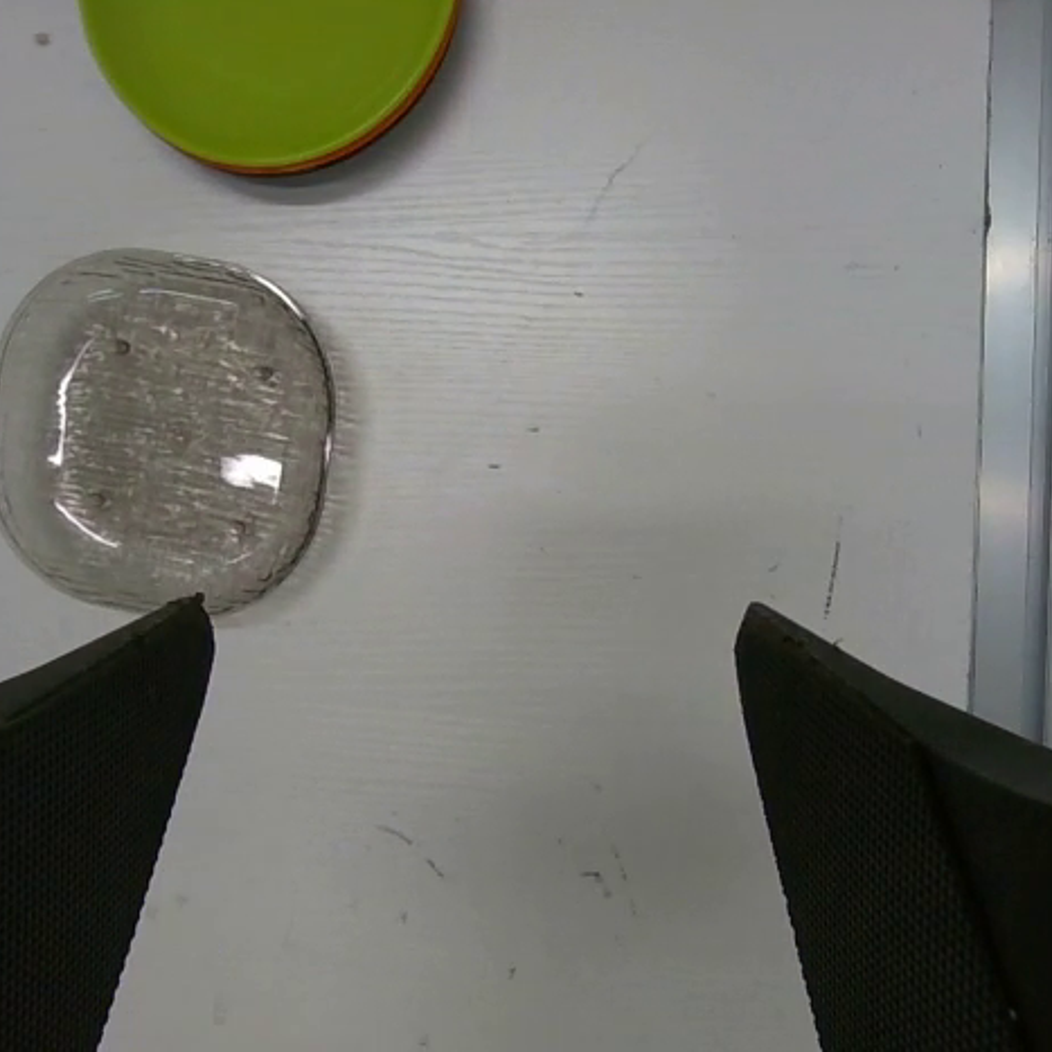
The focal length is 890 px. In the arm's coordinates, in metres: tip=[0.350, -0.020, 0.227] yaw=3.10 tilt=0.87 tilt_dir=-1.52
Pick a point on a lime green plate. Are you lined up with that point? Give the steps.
Lime green plate: pixel (260, 70)
Where the gripper would land if lowered vertically: (547, 555)
Gap right in the picture ≈ -0.118 m
Gap up in the picture ≈ 0.195 m
Picture right, in the arm's axes = (cos(yaw), sin(yaw)) = (cos(3.10), sin(3.10)) = (-0.999, 0.042)
Picture up, in the arm's axes = (-sin(yaw), cos(yaw)) = (-0.042, -0.999)
Move = gap right · picture right + gap up · picture up = -0.118 · (-0.999, 0.042) + 0.195 · (-0.042, -0.999) = (0.110, -0.200) m
Goal = tip + move = (0.350, -0.020) + (0.110, -0.200) = (0.460, -0.220) m
Distance to move = √(0.110² + (-0.200)²) = 0.228 m
Lined up (within 0.02 m)? 0.228 ≥ 0.02, so no
